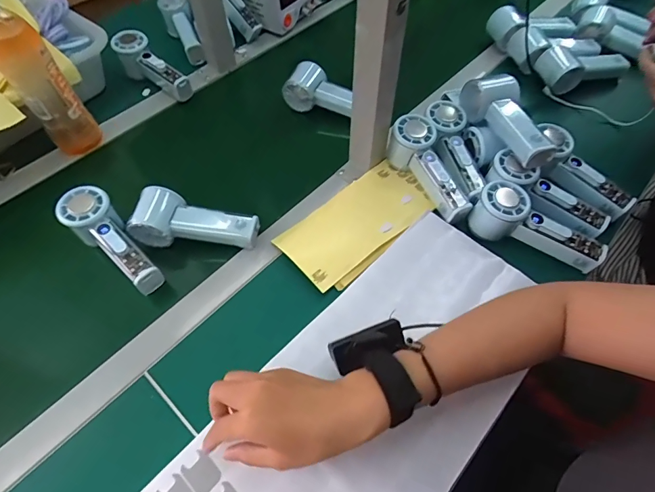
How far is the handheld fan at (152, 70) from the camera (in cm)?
66.5
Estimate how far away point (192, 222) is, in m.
0.461
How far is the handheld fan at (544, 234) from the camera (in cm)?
49.1
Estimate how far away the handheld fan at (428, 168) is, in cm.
53.9
